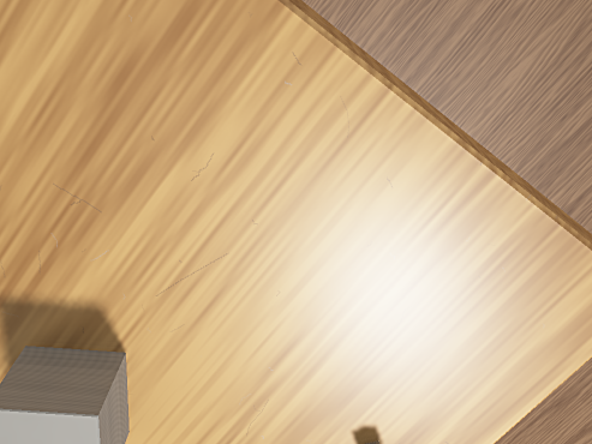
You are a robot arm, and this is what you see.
Q: How far does the block @ (59,423) lie from the point of view of this shot, in cm? Leave out the unit.
A: 27.9
Q: is pixel (211,165) further away than 20 centimetres from cam
A: yes
Q: Camera-to-pixel (461,388) range, in cm? Leave out the unit.
A: 31.9
Q: From this vantage point, how far off is pixel (274,318), in cm? Leave out the unit.
A: 30.8
